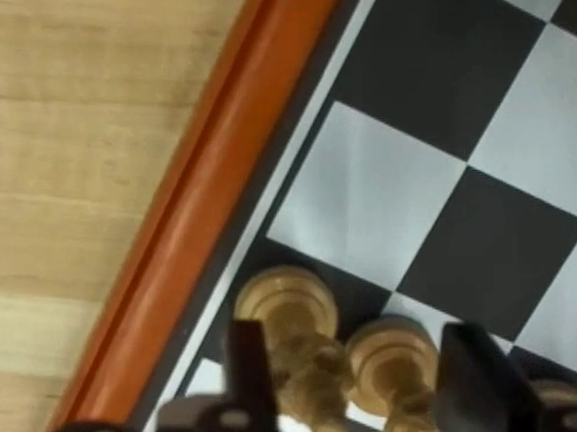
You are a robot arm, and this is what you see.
Say which is nearer to the lens: the point at [503, 289] or the point at [320, 425]. the point at [320, 425]
What distance is the point at [35, 177] from the camera at? 239 millimetres
How far is the point at [400, 205] from the point at [503, 289]? 39 millimetres
What is the depth value of the point at [60, 269]? 247 millimetres
How far back from the lens is the point at [59, 405]? 252 millimetres
Estimate the camera's range to the point at [454, 173]. 233 millimetres
